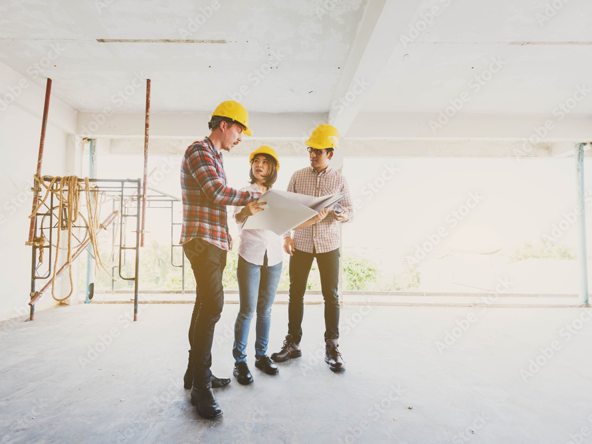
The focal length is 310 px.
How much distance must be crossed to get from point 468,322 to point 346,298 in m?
1.85

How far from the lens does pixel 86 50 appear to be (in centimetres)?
304

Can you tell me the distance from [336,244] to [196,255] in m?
1.11

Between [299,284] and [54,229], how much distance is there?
3.83 metres

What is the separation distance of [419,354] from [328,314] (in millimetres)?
912

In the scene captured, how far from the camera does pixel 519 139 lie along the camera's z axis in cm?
479

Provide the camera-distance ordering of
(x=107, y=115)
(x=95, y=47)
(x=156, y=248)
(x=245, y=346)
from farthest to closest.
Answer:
(x=156, y=248) > (x=107, y=115) > (x=95, y=47) > (x=245, y=346)

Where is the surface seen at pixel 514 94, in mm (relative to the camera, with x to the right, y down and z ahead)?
(2851, -1663, 4134)

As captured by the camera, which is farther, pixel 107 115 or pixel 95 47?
pixel 107 115

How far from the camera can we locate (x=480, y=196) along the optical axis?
29.8 ft

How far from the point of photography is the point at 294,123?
4737 millimetres

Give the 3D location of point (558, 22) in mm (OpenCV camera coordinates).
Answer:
(2264, -1726, 2748)

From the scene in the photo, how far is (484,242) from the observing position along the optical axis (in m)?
11.4

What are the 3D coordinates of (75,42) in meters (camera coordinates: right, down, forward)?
(-2.15, -1.74, 2.92)

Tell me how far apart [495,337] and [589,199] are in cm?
362

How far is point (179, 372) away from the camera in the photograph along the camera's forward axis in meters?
2.03

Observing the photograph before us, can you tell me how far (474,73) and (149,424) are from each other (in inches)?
174

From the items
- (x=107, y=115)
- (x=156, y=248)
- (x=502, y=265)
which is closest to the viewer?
(x=107, y=115)

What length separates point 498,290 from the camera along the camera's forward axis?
7.23 m

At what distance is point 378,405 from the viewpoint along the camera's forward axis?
1679 millimetres

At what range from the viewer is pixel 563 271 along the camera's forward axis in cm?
1007

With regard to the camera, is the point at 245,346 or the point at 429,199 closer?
the point at 245,346

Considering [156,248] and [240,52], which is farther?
[156,248]
